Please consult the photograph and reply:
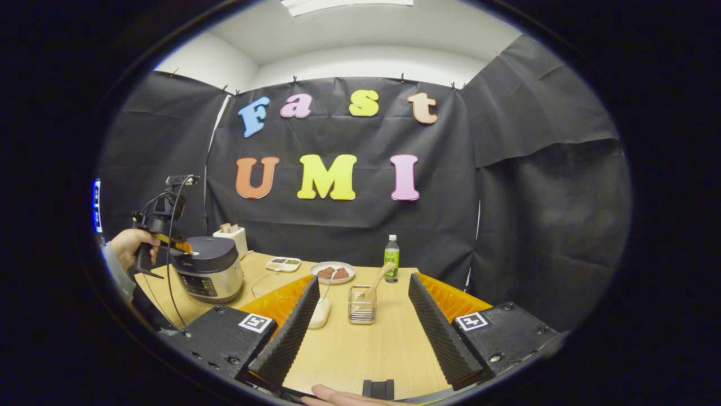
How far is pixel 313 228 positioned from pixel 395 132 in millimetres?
857

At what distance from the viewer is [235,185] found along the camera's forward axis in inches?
40.41

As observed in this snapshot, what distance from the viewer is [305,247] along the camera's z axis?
3.448 ft

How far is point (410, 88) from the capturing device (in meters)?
1.065

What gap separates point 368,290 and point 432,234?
0.686 metres

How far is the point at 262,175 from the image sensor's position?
1.046m

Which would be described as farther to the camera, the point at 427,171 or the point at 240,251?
the point at 427,171

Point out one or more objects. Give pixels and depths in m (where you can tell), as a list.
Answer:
- green bottle [391, 256]: 0.709 m
- rice container [319, 312]: 0.407 m
- table [360, 355]
- wooden spoon [378, 280]: 0.483 m
- chopstick holder [360, 312]: 0.413 m

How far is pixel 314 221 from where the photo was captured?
1.059m

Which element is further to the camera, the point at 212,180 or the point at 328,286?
the point at 212,180

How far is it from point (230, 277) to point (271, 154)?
3.073 ft

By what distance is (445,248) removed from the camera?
3.218ft

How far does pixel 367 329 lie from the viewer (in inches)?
15.52

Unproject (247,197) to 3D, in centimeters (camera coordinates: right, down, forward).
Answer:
(-76.9, -6.9, 103.4)

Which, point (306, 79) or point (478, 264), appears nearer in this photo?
point (478, 264)

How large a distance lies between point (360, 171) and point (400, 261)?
66.7cm

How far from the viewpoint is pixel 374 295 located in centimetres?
44.4

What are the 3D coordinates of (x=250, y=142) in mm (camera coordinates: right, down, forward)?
(-800, -523, 1041)
